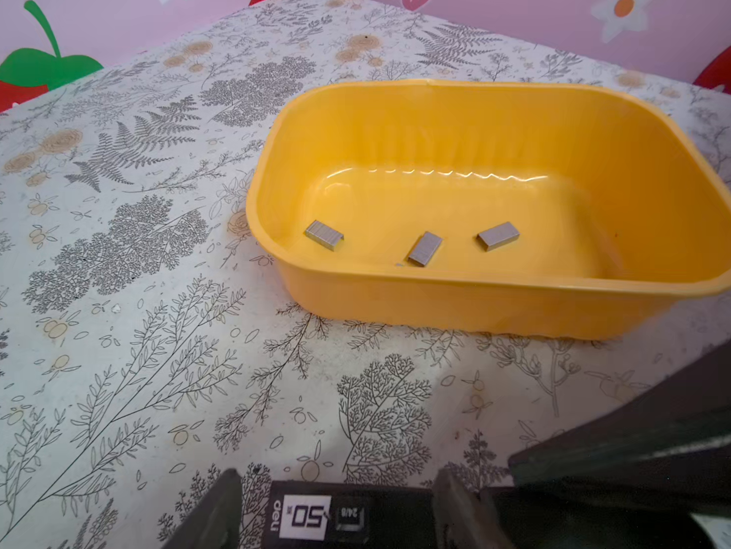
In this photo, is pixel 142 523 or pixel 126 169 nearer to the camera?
pixel 142 523

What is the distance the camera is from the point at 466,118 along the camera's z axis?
259 millimetres

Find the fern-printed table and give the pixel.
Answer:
(83,344)

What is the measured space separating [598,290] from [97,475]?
251 millimetres

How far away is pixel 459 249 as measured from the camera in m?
0.242

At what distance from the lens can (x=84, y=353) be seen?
0.193 m

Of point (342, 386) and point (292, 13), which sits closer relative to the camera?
point (342, 386)

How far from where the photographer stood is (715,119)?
0.345 meters

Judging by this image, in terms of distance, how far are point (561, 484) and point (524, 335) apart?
112 mm

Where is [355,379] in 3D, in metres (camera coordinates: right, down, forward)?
(-0.007, 0.057, 0.190)

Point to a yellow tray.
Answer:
[443,308]

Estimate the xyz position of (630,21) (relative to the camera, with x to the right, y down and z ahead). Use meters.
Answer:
(0.309, -0.277, 0.436)

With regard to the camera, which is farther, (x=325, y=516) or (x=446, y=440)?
(x=446, y=440)

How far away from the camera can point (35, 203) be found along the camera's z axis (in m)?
0.271

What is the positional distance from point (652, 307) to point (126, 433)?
27.0 centimetres

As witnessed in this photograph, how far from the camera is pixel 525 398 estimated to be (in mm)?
186

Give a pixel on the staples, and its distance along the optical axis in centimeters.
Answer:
[425, 249], 23.5 centimeters

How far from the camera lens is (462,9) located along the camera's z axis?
534 millimetres

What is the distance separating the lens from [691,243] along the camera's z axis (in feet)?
0.627

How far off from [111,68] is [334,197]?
0.383 meters
